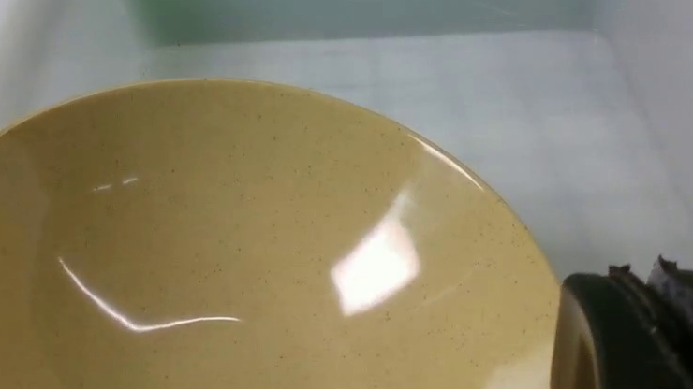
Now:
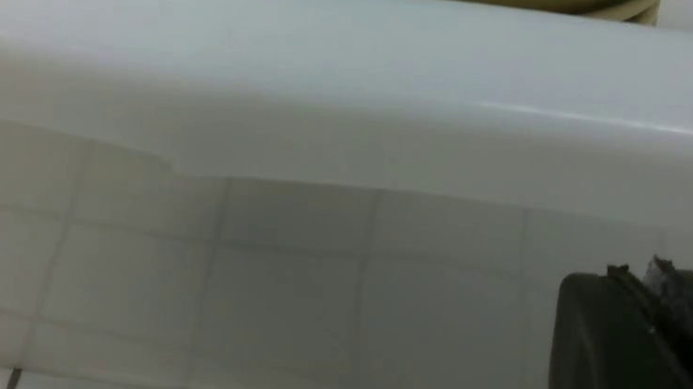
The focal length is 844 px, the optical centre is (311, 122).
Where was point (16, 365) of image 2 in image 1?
out of view
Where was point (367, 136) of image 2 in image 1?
out of view
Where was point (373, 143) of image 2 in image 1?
out of view
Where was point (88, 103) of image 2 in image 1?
out of view
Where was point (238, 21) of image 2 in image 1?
out of view
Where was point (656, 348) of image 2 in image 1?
on the gripper
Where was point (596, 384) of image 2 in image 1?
on the gripper
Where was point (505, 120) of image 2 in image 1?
out of view
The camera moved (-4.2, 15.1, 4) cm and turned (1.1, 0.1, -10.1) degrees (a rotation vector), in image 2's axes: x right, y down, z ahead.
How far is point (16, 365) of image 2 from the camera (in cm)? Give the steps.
Same point in image 1: out of view, so can't triangulate
Depth by eye ≈ 26.2 cm
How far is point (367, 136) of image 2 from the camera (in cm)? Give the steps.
Same point in image 1: out of view, so can't triangulate
Depth by eye ≈ 13.5 cm
